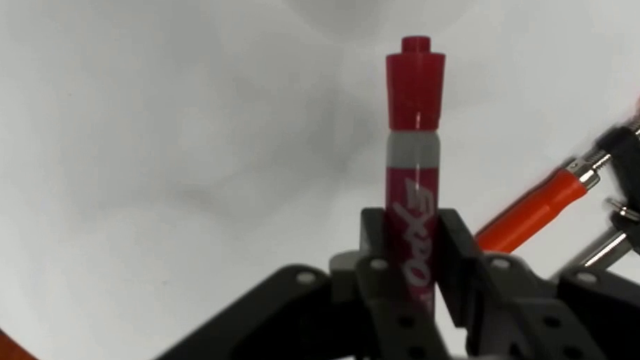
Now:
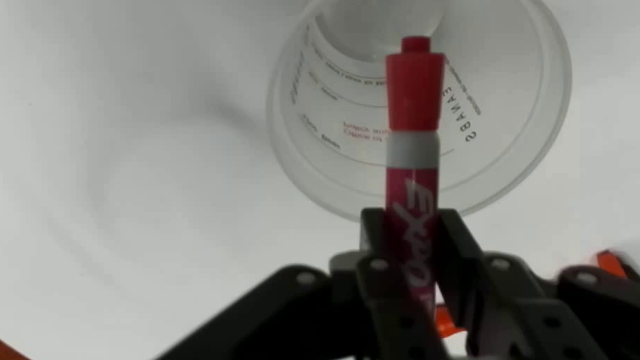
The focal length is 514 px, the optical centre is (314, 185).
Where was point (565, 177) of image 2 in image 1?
out of view
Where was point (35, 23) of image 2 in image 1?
out of view
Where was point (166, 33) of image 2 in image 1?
out of view
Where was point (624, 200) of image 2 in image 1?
out of view
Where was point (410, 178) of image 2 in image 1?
moved
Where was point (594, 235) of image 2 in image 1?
out of view
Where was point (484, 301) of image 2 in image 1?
on the gripper
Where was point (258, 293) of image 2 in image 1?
on the gripper
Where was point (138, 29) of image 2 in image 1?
out of view
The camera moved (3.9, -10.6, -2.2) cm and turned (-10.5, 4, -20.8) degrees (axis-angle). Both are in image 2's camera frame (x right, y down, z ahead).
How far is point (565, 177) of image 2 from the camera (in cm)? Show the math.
Match in image 1: out of view, so can't triangulate
Estimated depth ≈ 31.9 cm
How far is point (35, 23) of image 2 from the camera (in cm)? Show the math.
Match in image 1: out of view, so can't triangulate
Estimated depth ≈ 25.2 cm
